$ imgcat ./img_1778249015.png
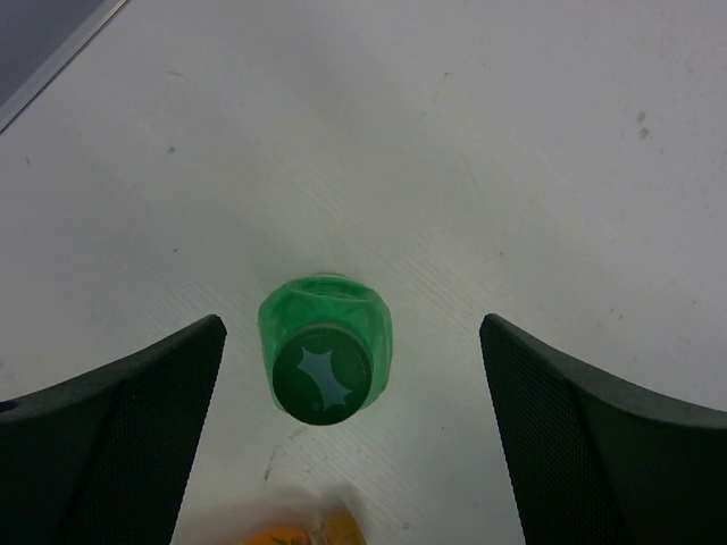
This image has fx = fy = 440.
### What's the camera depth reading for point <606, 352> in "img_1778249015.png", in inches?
Depth: 11.8 in.

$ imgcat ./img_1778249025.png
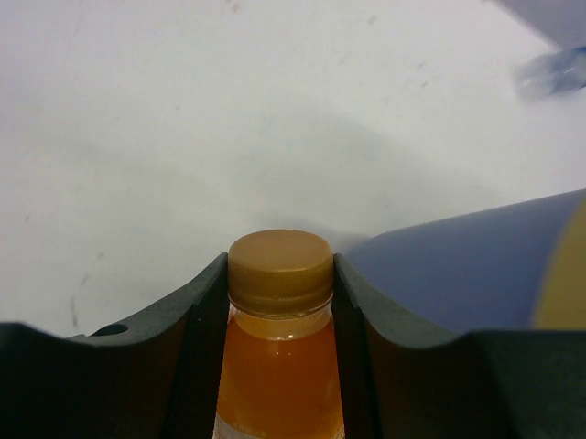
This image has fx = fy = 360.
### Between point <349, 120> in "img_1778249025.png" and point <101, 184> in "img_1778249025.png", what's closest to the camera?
Point <101, 184> in "img_1778249025.png" is the nearer one.

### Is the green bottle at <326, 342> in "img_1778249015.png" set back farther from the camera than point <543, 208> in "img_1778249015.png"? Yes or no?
No

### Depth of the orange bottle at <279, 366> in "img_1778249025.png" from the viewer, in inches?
The depth is 4.9 in.

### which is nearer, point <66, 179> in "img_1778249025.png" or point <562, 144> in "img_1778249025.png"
Point <66, 179> in "img_1778249025.png".

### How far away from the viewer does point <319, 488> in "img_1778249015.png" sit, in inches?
The camera is 11.1 in from point <319, 488> in "img_1778249015.png".

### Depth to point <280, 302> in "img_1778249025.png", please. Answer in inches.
It's about 4.9 in away.

